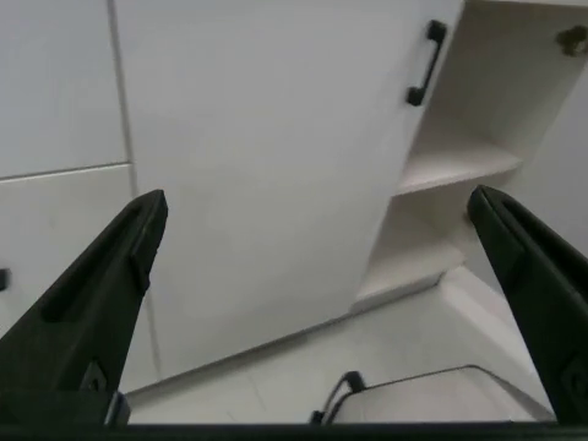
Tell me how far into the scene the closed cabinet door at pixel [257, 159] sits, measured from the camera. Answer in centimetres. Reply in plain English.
Measured from the camera, the closed cabinet door at pixel [257, 159] is 47.7 centimetres away.
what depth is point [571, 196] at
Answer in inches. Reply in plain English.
The z-distance from the camera to point [571, 196] is 30.7 inches.
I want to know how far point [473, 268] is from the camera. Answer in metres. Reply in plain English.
The depth of point [473, 268] is 0.984 metres.
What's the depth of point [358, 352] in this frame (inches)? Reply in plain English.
From the viewpoint of this photo, point [358, 352] is 35.4 inches away.
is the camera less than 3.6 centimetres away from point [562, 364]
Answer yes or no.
no
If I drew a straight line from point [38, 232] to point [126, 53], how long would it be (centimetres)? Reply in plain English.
Between point [38, 232] and point [126, 53], the distance is 20.2 centimetres.
